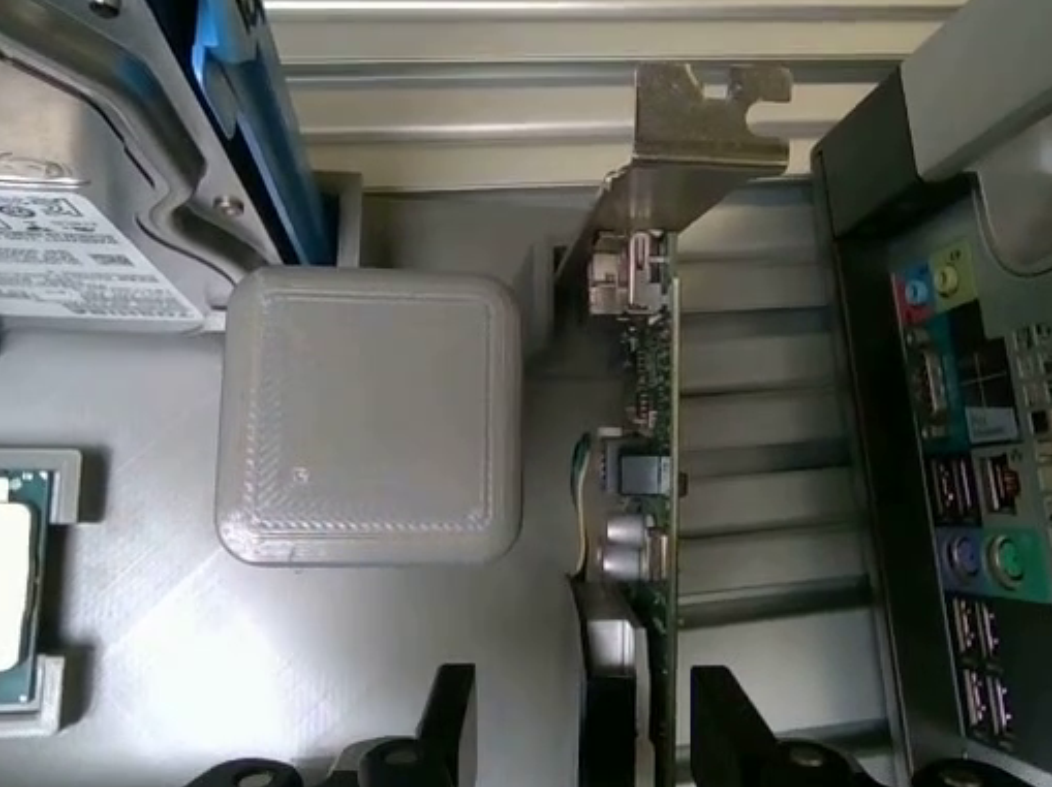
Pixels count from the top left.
The span of the grey moulded plastic tray at pixel column 370, row 383 from edge to edge is 3 centimetres.
In camera coordinates, the grey moulded plastic tray at pixel column 370, row 383 has a depth of 7 centimetres.
